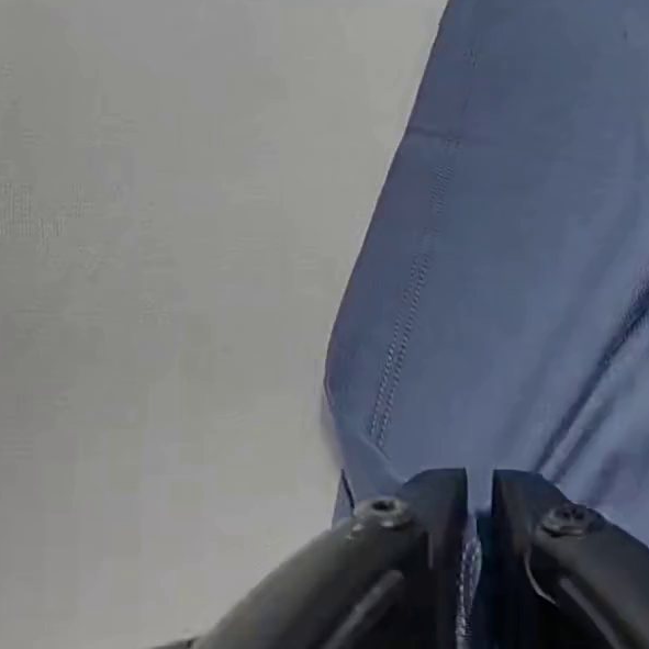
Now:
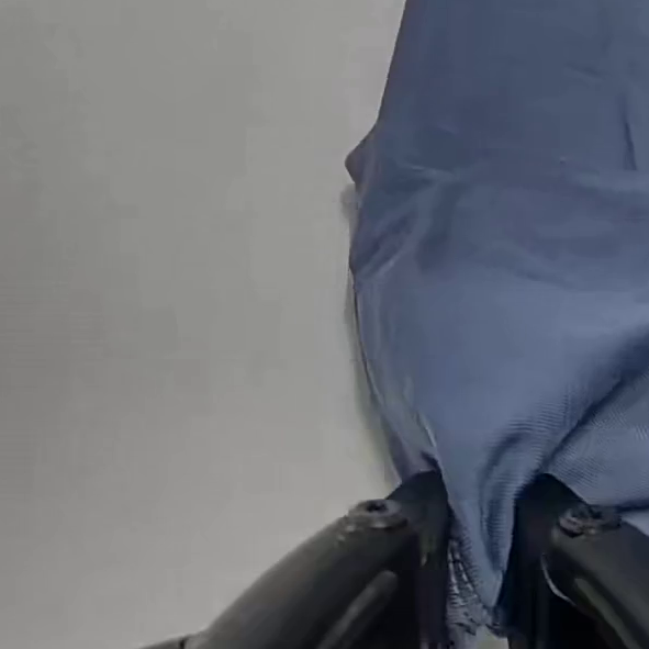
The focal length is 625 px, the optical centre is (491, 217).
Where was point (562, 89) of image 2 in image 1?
[563, 97]
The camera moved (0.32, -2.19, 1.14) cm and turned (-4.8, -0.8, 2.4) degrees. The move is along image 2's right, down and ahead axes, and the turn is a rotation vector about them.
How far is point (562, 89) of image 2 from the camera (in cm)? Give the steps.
Match in image 1: (563, 97)
Lens distortion: small
With the camera's turn undone = (563, 97) rotated by (4.8, 0.8, -2.4) degrees = (567, 38)
Shift in y = 38 - 89 = -51 px
Pixels from centre = 38 - 217 = -179 px
Depth = (focal length · move down - pixels from centre · move ahead) / shift = (625 · (-2.19) - (-179) · 1.14) / (-51) = (-1368.75 - (-204.06)) / (-51) = -1164.69 / (-51) = 22.8 cm
